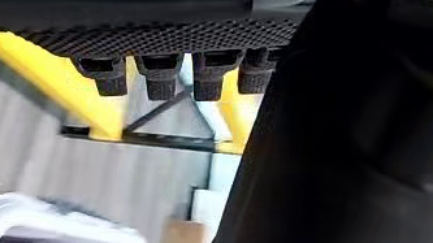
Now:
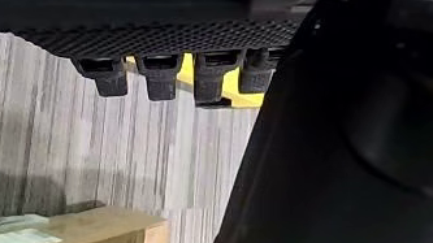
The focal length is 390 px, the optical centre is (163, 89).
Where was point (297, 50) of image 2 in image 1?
on the gripper
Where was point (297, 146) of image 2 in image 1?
on the gripper
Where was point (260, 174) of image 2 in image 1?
on the gripper
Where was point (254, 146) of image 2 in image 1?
on the gripper
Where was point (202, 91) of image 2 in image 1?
on the gripper
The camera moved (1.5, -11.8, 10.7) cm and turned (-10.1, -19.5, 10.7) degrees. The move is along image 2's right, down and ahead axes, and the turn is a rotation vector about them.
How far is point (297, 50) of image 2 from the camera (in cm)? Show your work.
Match in image 1: it moves with the camera, so can't triangulate
Depth by eye ≈ 6.5 cm
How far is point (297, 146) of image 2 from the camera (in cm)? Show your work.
Match in image 1: it moves with the camera, so can't triangulate
Depth by eye ≈ 6.3 cm
